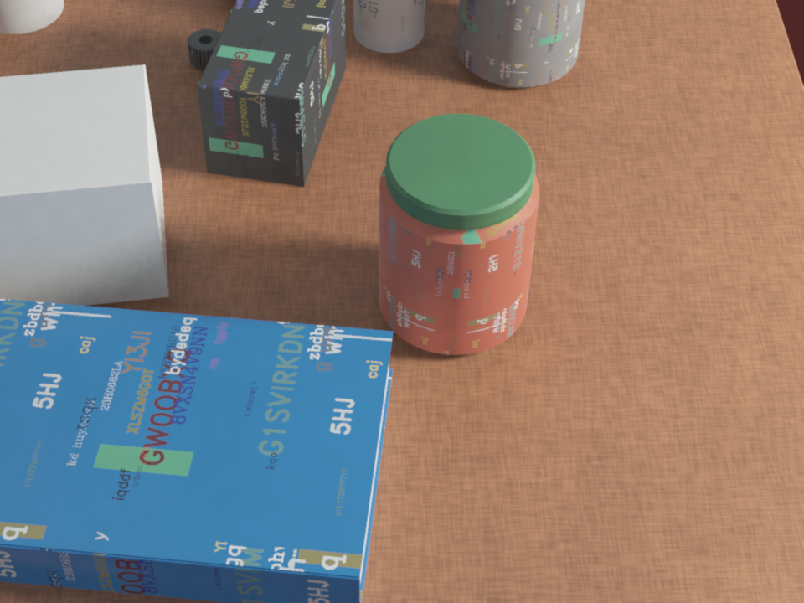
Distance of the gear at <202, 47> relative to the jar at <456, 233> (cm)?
~32.2 cm

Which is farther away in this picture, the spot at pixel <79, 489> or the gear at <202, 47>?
The gear at <202, 47>

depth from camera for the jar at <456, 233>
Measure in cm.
~79.7 cm

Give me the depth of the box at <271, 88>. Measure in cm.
~91.7 cm

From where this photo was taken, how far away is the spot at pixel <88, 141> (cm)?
~85.0 cm

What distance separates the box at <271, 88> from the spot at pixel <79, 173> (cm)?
~14.4 cm

